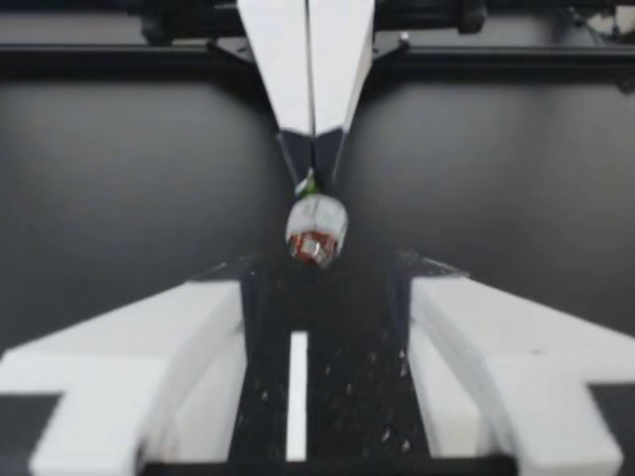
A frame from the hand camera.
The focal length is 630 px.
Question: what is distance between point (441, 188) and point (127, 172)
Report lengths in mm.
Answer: 243 millimeters.

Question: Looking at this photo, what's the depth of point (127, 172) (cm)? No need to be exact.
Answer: 49 centimeters.

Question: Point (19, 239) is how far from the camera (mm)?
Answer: 436 millimeters.

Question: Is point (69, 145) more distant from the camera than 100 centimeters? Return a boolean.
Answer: False

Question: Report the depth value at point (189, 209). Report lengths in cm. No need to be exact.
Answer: 46 centimeters.

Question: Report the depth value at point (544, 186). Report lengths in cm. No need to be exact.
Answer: 48 centimeters.

